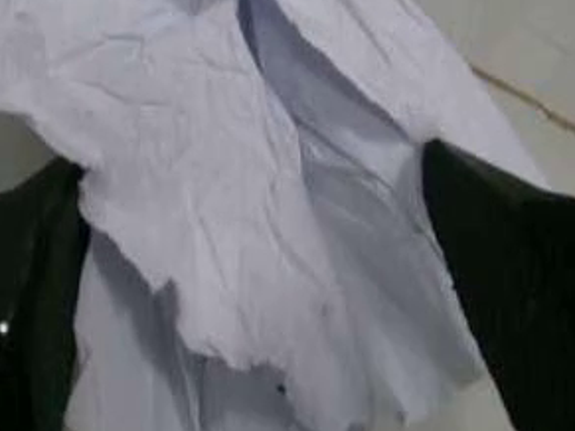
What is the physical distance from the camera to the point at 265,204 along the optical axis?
5.14 inches

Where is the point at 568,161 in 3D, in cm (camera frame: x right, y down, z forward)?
(9.1, -1.4, 22.5)

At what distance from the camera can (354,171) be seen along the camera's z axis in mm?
145

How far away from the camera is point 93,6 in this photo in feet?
0.427

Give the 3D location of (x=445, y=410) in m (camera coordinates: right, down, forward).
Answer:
(0.036, 0.034, 0.157)

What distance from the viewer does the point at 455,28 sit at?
8.90 inches

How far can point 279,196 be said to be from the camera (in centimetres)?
13.3

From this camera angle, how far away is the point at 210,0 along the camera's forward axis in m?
0.141

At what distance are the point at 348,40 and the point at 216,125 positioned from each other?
3.5 centimetres

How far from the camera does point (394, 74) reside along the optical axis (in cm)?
14.8

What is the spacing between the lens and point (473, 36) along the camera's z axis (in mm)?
230

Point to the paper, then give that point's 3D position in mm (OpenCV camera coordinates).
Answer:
[182,76], at (-22, -22, 132)
